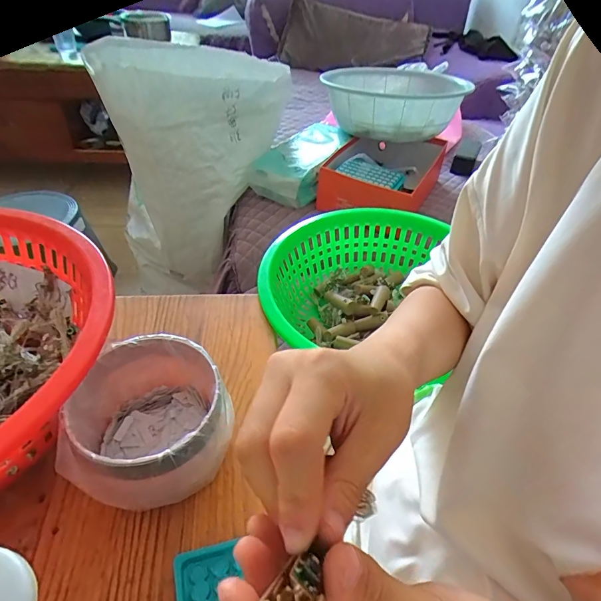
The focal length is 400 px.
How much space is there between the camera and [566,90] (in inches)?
8.64

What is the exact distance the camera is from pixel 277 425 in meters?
0.14

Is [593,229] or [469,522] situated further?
[469,522]

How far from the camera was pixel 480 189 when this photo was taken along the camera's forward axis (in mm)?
296

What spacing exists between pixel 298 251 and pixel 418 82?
60.9cm

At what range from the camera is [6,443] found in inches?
9.69

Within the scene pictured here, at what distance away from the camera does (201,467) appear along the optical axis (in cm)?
31.1

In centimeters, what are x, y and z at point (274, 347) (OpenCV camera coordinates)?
(-3.0, 5.4, 46.7)

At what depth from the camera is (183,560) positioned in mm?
295

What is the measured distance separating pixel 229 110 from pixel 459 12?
152.1cm

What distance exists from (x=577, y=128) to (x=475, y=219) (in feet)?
0.30

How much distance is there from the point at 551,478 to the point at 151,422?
12.17 inches

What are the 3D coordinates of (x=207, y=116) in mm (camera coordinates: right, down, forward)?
(-174, -346, 755)

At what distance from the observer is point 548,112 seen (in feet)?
0.75

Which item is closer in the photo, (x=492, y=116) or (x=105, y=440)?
(x=105, y=440)

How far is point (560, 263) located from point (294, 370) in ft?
0.52

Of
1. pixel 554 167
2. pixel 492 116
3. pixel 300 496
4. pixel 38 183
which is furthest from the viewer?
pixel 38 183

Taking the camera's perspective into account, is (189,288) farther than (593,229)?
Yes

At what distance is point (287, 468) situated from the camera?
0.448 feet

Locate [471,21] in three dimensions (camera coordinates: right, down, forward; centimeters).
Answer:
(75.0, -122.1, 176.1)

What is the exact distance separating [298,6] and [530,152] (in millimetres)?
1572

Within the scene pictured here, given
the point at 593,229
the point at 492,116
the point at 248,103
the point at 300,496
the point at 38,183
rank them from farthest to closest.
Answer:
the point at 38,183 > the point at 492,116 > the point at 248,103 > the point at 593,229 > the point at 300,496

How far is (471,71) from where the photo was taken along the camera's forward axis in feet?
4.53
